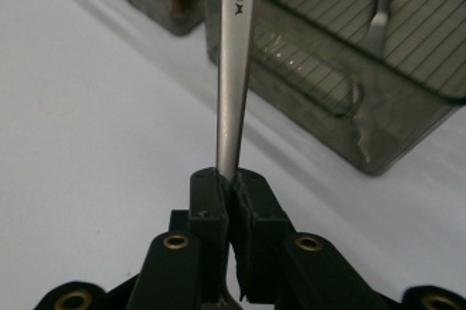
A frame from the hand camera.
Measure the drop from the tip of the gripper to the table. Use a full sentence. The fingertips are 75 millimeters off the table.
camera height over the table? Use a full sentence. The lens's height over the table is 182 millimeters.
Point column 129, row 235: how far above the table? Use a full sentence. Point column 129, row 235 is 0 millimeters above the table.
